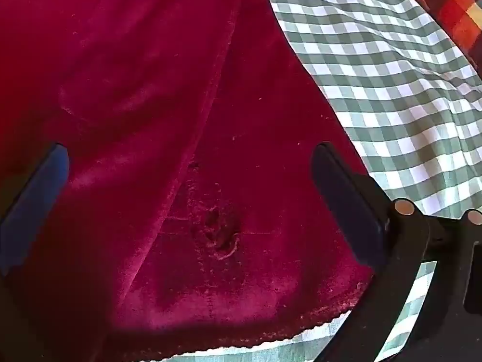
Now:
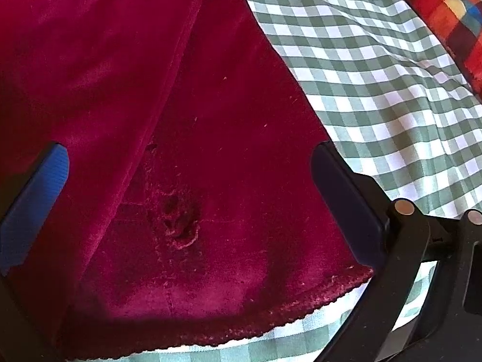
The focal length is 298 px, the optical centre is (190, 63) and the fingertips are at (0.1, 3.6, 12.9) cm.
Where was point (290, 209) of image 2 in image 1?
[319, 222]
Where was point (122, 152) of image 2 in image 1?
[166, 170]
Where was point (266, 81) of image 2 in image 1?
[297, 100]
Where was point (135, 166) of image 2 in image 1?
[178, 183]
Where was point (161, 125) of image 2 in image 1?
[201, 144]
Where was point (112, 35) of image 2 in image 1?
[153, 58]
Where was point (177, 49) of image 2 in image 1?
[213, 71]
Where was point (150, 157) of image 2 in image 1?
[193, 175]
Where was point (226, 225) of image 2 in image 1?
[264, 237]
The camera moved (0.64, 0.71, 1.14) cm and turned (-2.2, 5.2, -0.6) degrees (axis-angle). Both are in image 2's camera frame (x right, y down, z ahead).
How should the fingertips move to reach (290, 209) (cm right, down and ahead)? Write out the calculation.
Same point in image 1: (319, 222)
Lens distortion: too large to triangulate
Depth by eye ≈ 14.2 cm
Right of the camera ≈ 5.4 cm
Down from the camera ≈ 8.0 cm
Offset = (right, down, depth) − fingertips = (5.4, 8.0, 14.2) − (0.1, 3.6, 12.9) = (5.3, 4.4, 1.3) cm
Between the fingers? no
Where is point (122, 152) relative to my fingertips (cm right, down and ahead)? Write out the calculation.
Same point in image 1: (166, 170)
Lens distortion: too large to triangulate
Depth by eye ≈ 15.8 cm
Right of the camera ≈ -3.8 cm
Down from the camera ≈ 5.0 cm
Offset = (right, down, depth) − fingertips = (-3.8, 5.0, 15.8) − (0.1, 3.6, 12.9) = (-3.9, 1.4, 2.9) cm
Between the fingers? no
